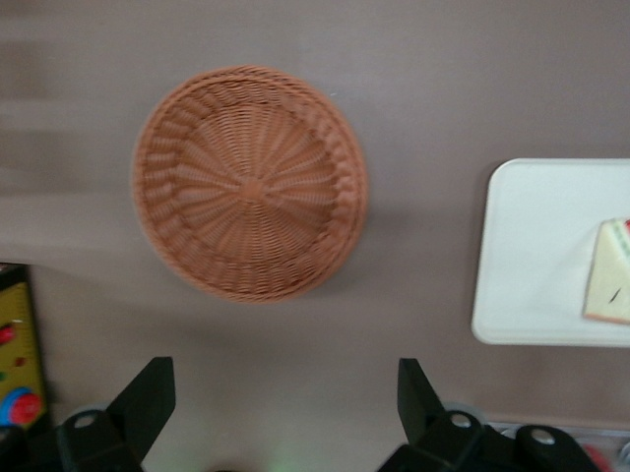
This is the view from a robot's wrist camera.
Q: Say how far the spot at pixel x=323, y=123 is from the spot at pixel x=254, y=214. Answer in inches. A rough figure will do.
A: About 6 inches, straight-line.
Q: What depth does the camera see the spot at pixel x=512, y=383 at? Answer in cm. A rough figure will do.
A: Close to 59 centimetres.
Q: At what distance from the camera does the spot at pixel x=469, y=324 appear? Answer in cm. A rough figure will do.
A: The spot at pixel x=469, y=324 sits about 56 centimetres away.
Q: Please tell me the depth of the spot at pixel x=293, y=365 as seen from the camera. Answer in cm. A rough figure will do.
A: That's 59 centimetres.
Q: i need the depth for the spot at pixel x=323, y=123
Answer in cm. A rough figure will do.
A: Looks like 46 centimetres.
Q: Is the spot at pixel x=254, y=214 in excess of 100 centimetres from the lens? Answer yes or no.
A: no
